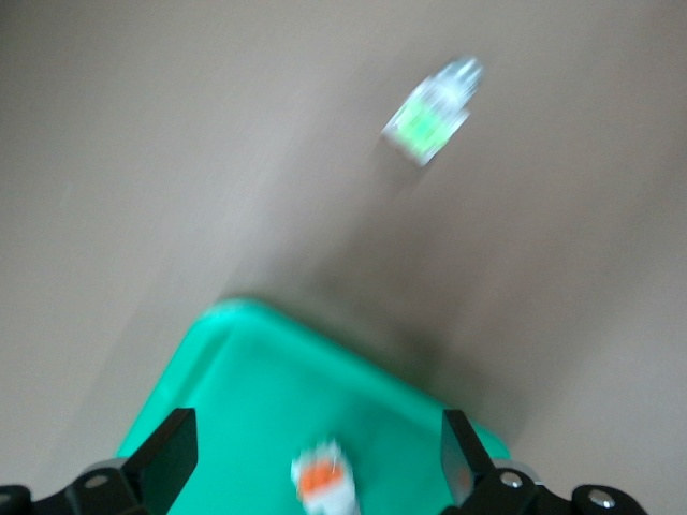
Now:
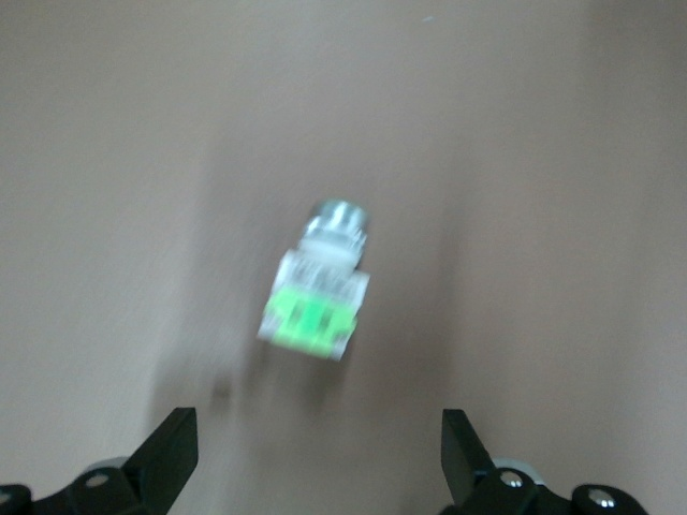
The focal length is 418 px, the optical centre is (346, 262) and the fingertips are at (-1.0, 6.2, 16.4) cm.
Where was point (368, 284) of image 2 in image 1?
[466, 119]
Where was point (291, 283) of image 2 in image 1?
[422, 100]
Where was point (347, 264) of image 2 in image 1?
[459, 101]
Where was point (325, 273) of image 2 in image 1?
[444, 101]
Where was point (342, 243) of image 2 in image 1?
[463, 85]
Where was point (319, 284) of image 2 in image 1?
[437, 107]
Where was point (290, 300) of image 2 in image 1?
[415, 110]
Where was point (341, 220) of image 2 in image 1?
[469, 69]
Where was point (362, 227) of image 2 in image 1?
[478, 81]
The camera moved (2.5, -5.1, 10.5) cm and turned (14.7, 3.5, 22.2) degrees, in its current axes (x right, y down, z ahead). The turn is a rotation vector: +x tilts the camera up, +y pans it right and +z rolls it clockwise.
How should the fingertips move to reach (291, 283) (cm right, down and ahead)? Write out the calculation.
Match in image 1: (422, 100)
Lens distortion: small
Corrected for the turn = (422, 100) rotated by (-14.7, -3.5, -22.2) degrees = (350, 202)
Shift in y = 202 - 283 = -81 px
Pixels from centre = 202 - 262 = -60 px
Depth = (focal length × move down - pixels from centre × move ahead) / shift = (418 × (-5.1) - (-60) × 10.5) / (-81) = (-2131.8 - (-630)) / (-81) = -1501.8 / (-81) = 18.5 cm
Right of the camera = (x - centre x) × depth / focal length = (291 - 346) × 18.5 / 418 = -2.4 cm
Down from the camera = (y - centre y) × depth / focal length = (283 - 262) × 18.5 / 418 = 0.9 cm
Offset = (right, down, depth) - fingertips = (-2.4, 0.9, 18.5) - (-1.0, 6.2, 16.4) = (-1.4, -5.3, 2.1) cm
Between the fingers? no
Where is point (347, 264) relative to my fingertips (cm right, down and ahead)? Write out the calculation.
Match in image 1: (459, 101)
Lens distortion: small
Corrected for the turn = (459, 101) rotated by (-14.7, -3.5, -22.2) degrees = (382, 191)
Shift in y = 191 - 264 = -73 px
Pixels from centre = 191 - 262 = -71 px
Depth = (focal length × move down - pixels from centre × move ahead) / shift = (418 × (-5.1) - (-71) × 10.5) / (-73) = (-2131.8 - (-745.5)) / (-73) = -1386.3 / (-73) = 19.0 cm
Right of the camera = (x - centre x) × depth / focal length = (347 - 346) × 19.0 / 418 = 0.0 cm
Down from the camera = (y - centre y) × depth / focal length = (264 - 262) × 19.0 / 418 = 0.1 cm
Offset = (right, down, depth) - fingertips = (0.0, 0.1, 19.0) - (-1.0, 6.2, 16.4) = (1.0, -6.1, 2.6) cm
Between the fingers? no
